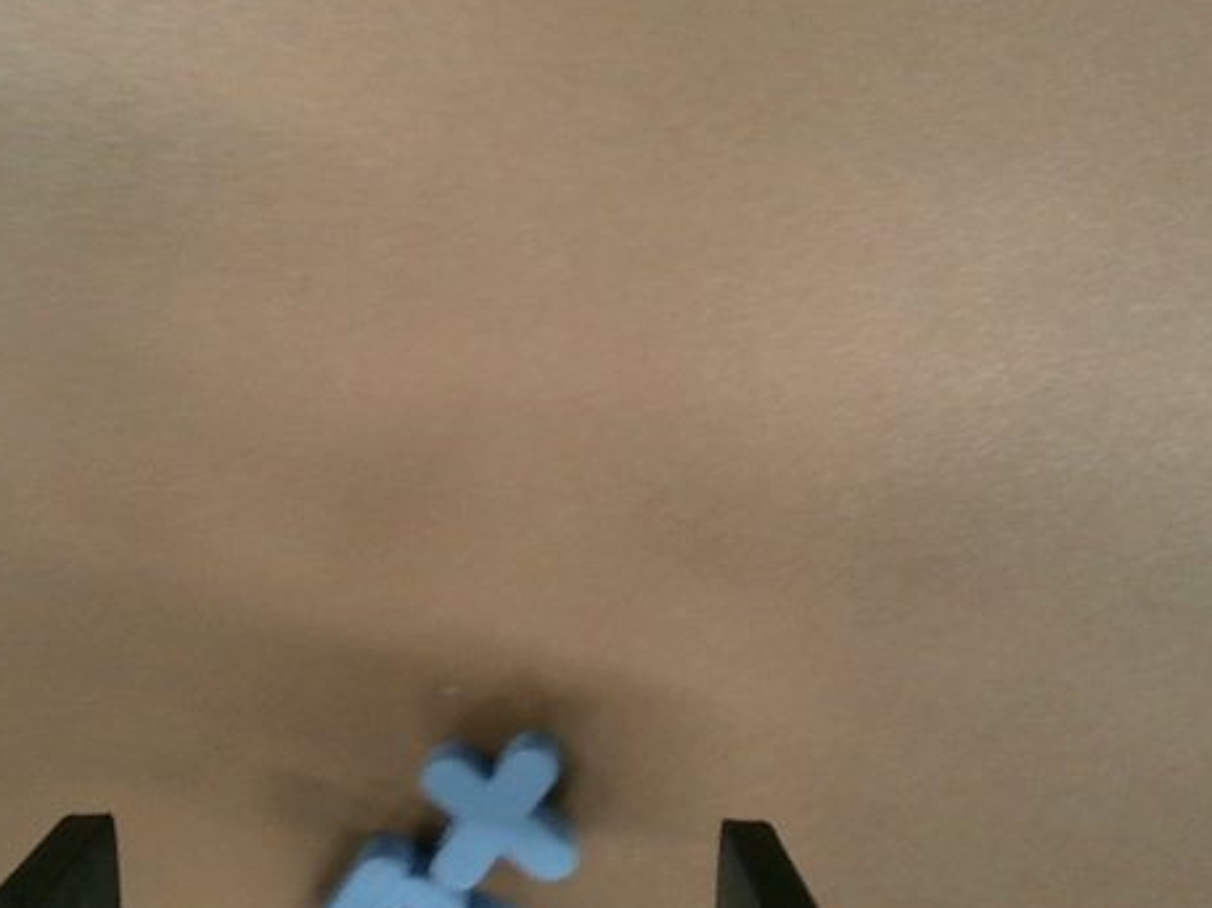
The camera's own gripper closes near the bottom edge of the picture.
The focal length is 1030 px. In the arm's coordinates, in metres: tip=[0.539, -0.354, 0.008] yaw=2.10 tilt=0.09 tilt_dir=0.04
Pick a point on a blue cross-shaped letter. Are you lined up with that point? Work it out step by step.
Blue cross-shaped letter: at (493, 803)
Where the gripper would land: (423, 846)
Error right in the image ≈ 0.011 m
Error up in the image ≈ 0.010 m
Image right, in the arm's axes = (cos(yaw), sin(yaw)) = (cos(2.10), sin(2.10)) = (-0.505, 0.863)
Image up, in the arm's axes = (-sin(yaw), cos(yaw)) = (-0.863, -0.505)
Move = error right × image right + error up × image up = 0.011 × (-0.505, 0.863) + 0.010 × (-0.863, -0.505) = (-0.014, 0.004) m
Goal = tip + move = (0.539, -0.354) + (-0.014, 0.004) = (0.525, -0.350) m
Length of the move = √((-0.014)² + 0.004²) = 0.015 m
Lined up (within 0.02 m)? 0.015 < 0.02, so yes
